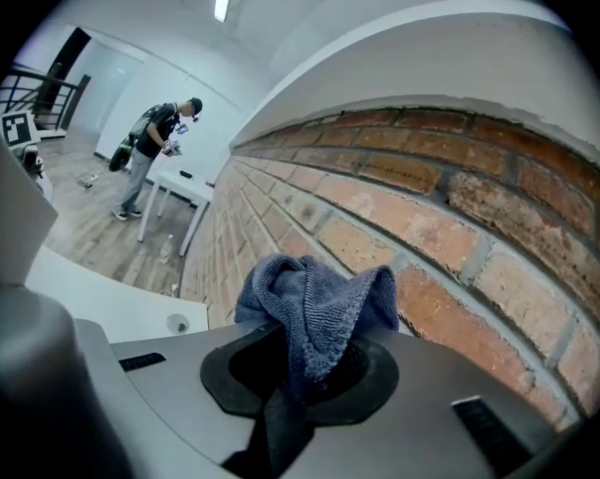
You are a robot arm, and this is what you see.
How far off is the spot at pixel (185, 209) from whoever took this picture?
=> 241.2 centimetres
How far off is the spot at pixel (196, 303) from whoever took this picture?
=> 42.0 centimetres
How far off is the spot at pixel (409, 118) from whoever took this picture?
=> 16.9 centimetres
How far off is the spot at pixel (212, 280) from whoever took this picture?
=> 48.4 centimetres
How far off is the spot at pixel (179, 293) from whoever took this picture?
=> 105.8 centimetres
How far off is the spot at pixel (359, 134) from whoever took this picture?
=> 23.7 centimetres
